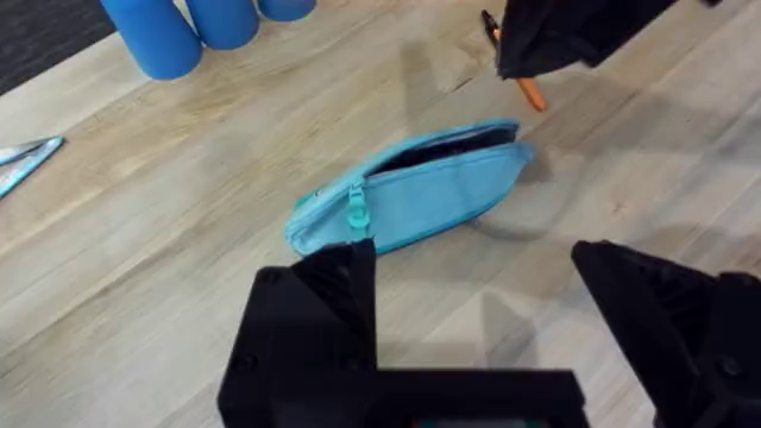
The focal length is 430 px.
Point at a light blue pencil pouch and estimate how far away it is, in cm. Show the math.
Position in the image: (442, 176)
Endpoints: (287, 240), (526, 144)
Size in the image = √((526 − 287)² + (240 − 144)²) = 258 px
Real size ≈ 22.4 cm
Depth = focal length × real size / size in the image = 430 × 22.4 / 258 = 37.3 cm
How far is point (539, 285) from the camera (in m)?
0.415
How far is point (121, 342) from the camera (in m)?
0.397
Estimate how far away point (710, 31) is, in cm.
51.6
